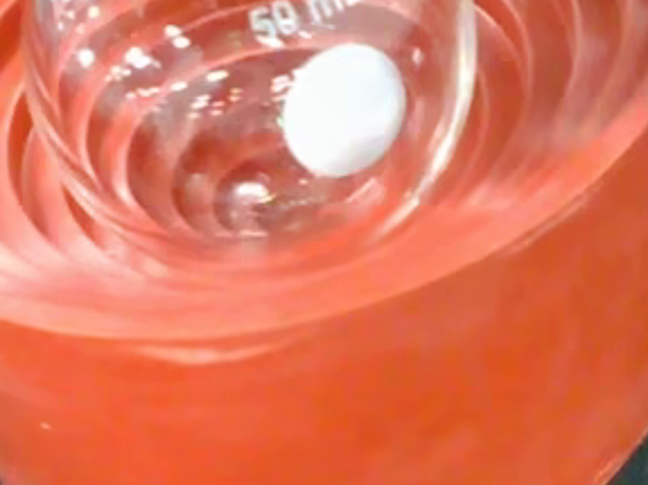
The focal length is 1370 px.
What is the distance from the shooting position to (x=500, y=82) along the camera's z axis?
153mm

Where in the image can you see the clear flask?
[263, 55]

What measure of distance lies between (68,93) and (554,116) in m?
0.050

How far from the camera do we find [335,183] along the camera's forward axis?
0.139 m

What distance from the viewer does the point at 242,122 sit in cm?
14.0

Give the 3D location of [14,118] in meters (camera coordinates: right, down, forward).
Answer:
(-0.036, -0.014, 0.159)

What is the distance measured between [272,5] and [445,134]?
0.87 inches

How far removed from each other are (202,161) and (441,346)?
0.115 feet

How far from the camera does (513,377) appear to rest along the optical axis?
0.430 ft

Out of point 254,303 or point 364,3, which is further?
point 364,3

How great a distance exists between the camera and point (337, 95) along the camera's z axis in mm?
135

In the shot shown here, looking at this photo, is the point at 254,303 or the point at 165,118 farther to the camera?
the point at 165,118

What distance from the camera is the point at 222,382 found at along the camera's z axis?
0.392 ft

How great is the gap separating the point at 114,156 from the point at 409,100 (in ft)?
0.102

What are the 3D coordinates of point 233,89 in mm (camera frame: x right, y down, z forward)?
(-9, -15, 140)

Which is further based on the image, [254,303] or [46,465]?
[46,465]

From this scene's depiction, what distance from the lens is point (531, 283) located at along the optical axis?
0.123 metres

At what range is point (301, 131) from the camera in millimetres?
135
